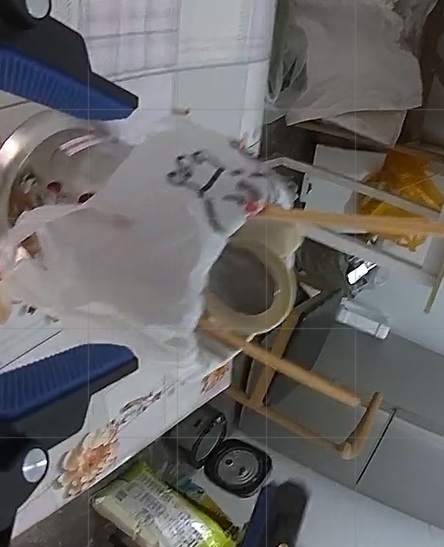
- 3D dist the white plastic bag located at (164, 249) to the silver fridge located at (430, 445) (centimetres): 201
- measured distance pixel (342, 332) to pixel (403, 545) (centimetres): 118
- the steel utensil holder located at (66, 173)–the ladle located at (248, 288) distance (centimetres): 12
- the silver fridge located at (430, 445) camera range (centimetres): 180
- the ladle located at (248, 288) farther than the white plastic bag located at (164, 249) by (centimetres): 6
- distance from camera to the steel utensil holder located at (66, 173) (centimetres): 25
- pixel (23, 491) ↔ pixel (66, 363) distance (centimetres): 4
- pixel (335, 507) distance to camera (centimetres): 212
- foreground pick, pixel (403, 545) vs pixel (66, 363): pixel (66, 363)
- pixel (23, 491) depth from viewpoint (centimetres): 8
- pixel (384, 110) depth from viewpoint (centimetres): 138
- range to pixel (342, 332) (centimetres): 231
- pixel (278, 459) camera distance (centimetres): 234
